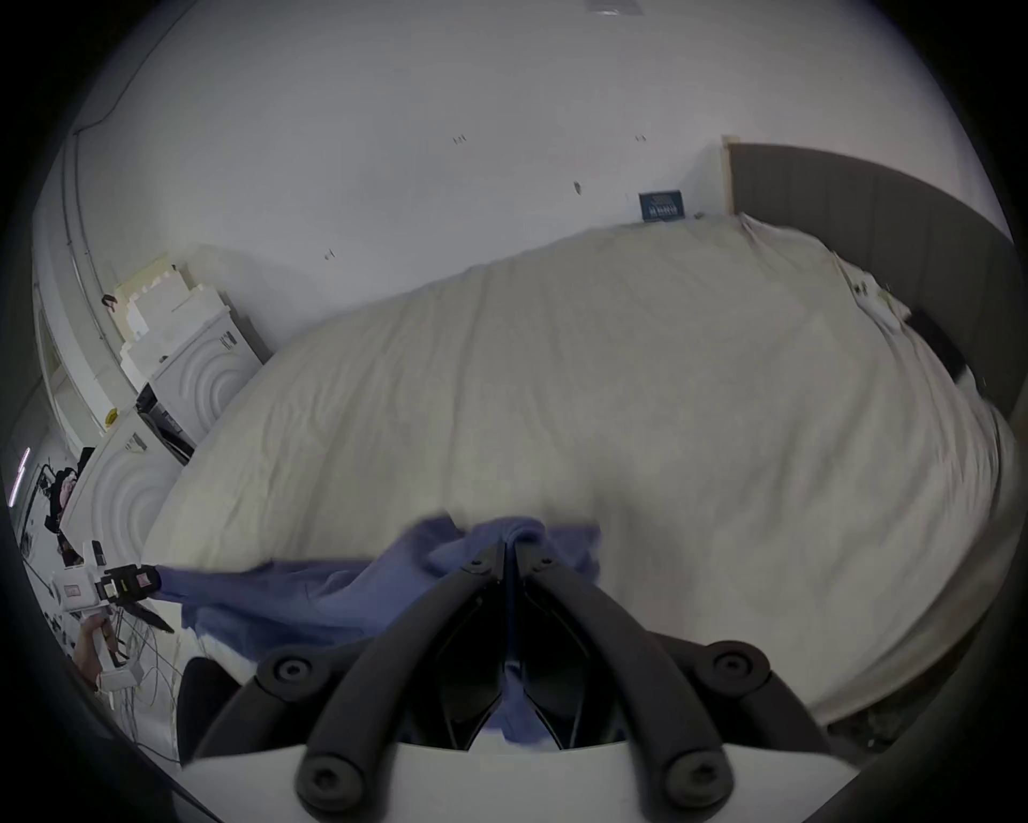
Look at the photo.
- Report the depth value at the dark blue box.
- Roughly 88.1 cm
